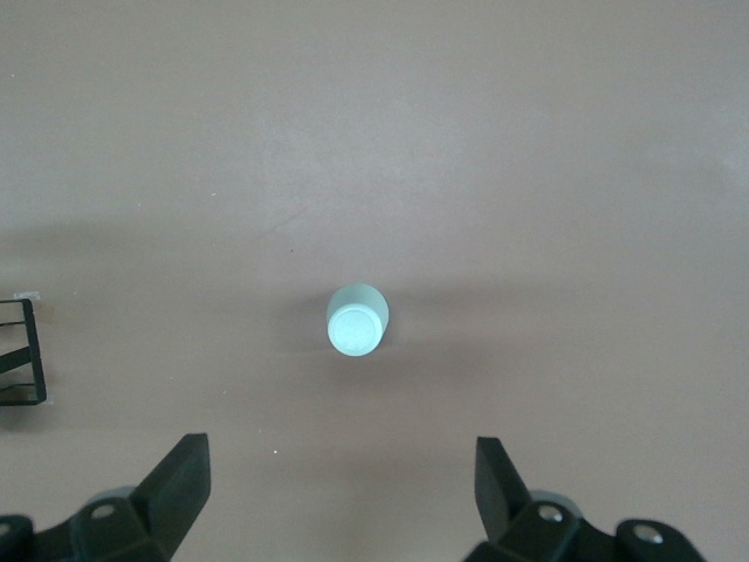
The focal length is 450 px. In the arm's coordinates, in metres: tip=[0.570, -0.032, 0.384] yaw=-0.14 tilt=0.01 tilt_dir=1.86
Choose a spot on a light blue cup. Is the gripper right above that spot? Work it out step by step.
Light blue cup: at (357, 307)
Where the gripper would land: (364, 308)
Offset right in the image ≈ -0.007 m
Offset up in the image ≈ 0.002 m
Image right, in the arm's axes = (cos(yaw), sin(yaw)) = (cos(-0.14), sin(-0.14)) = (0.990, -0.140)
Image up, in the arm's axes = (-sin(yaw), cos(yaw)) = (0.140, 0.990)
Move = offset right × image right + offset up × image up = -0.007 × (0.990, -0.140) + 0.002 × (0.140, 0.990) = (-0.007, 0.003) m
Target = tip + move = (0.570, -0.032) + (-0.007, 0.003) = (0.563, -0.029) m
Distance to move = √((-0.007)² + 0.003²) = 0.008 m
Lined up (within 0.02 m)? 0.008 < 0.02, so yes
